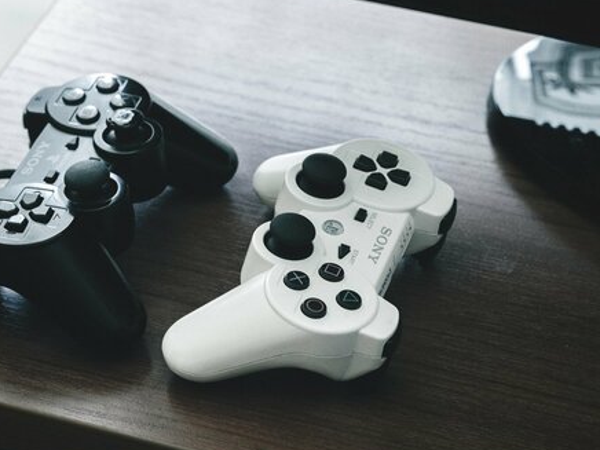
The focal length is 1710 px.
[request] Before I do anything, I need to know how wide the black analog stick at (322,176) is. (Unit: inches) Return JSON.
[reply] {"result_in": 0.9}
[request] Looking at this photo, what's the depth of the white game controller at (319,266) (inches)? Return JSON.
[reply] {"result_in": 32.3}
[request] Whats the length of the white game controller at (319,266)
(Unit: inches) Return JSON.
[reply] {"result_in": 5.7}
